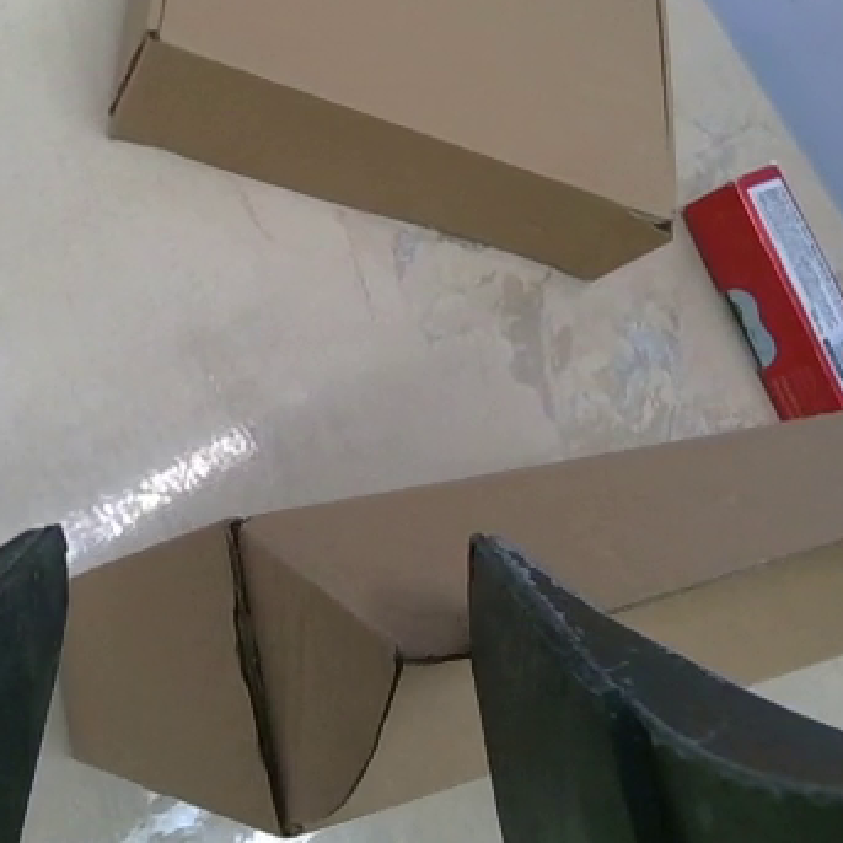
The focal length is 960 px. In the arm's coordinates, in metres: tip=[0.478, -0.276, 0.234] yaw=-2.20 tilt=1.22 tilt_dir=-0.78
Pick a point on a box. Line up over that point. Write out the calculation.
Box: pixel (384, 18)
Where the gripper would land: (38, 657)
Error right in the picture ~ 0.108 m
Error up in the picture ~ 0.263 m
Picture right, in the arm's axes = (cos(yaw), sin(yaw)) = (cos(-2.20), sin(-2.20)) = (-0.589, -0.808)
Picture up, in the arm's axes = (-sin(yaw), cos(yaw)) = (0.808, -0.589)
Move = error right * picture right + error up * picture up = 0.108 * (-0.589, -0.808) + 0.263 * (0.808, -0.589) = (0.149, -0.242) m
New position = tip + move = (0.478, -0.276) + (0.149, -0.242) = (0.627, -0.518) m
Length of the move = sqrt(0.149**2 + (-0.242)**2) = 0.284 m
Lined up before the move (within 0.02 m)? 0.284 >= 0.02, so no
